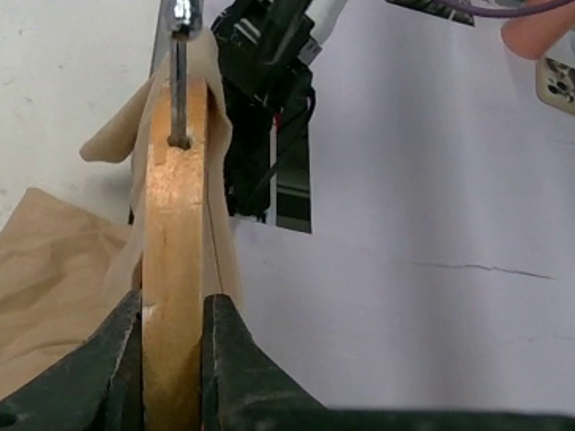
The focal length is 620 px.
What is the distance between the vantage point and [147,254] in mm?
113

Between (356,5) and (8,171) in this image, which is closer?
(8,171)

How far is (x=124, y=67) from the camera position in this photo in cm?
60.6

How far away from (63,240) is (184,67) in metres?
0.39

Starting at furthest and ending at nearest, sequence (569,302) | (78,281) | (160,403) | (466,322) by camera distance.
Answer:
(569,302) → (466,322) → (78,281) → (160,403)

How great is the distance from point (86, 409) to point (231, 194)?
0.49 meters

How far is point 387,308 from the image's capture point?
587 millimetres

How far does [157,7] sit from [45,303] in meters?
0.36

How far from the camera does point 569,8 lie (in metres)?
0.79

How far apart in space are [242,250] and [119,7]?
0.30 meters

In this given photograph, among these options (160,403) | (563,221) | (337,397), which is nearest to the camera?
(160,403)

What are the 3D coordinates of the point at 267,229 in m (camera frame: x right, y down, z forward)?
(-0.019, 0.013, 0.577)

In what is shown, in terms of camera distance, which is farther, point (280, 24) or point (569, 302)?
point (569, 302)

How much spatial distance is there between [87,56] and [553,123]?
564mm

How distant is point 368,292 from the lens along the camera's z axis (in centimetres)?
58.6

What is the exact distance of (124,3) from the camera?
648mm

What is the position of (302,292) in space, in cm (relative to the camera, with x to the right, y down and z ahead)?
(1.2, 6.9, 55.7)

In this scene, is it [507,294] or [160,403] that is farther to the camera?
[507,294]

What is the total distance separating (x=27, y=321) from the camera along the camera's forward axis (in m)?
0.44

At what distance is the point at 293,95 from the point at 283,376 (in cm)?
43.5

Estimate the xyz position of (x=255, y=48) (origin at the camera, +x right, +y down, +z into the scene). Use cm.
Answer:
(-2.6, -13.1, 49.2)

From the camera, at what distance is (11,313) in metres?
0.44

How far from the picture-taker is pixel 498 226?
2.275ft
